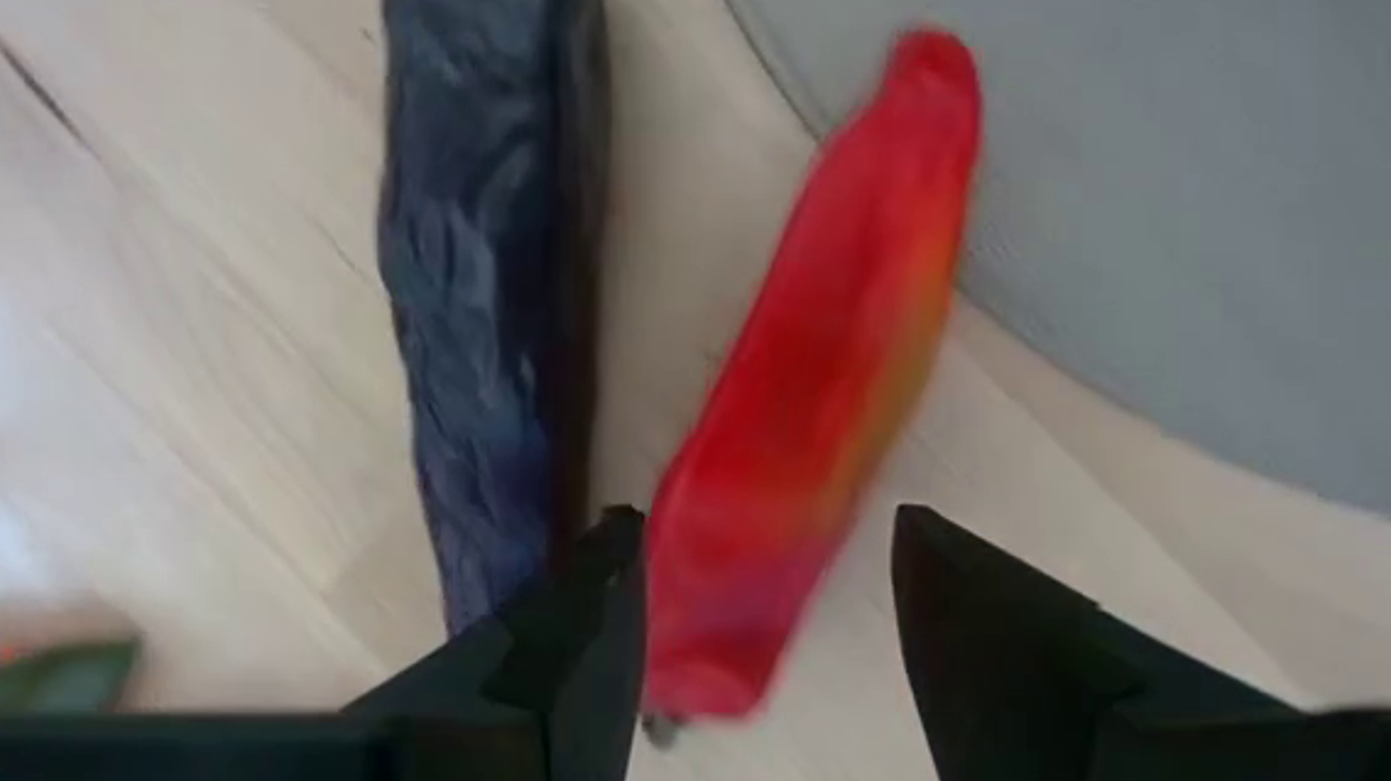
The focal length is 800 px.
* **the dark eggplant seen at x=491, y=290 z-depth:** 13.0 cm
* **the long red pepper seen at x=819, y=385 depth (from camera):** 12.3 cm
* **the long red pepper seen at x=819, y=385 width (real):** 3.2 cm
